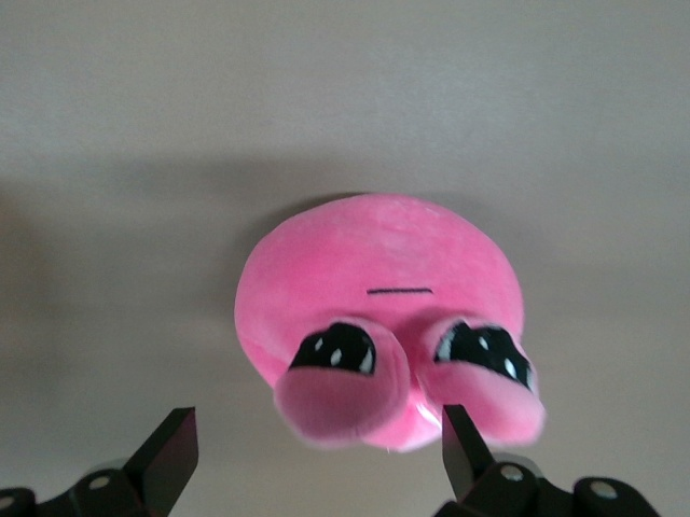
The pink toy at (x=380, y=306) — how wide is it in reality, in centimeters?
17.6 centimeters.

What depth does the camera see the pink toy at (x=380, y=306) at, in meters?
0.219 meters.

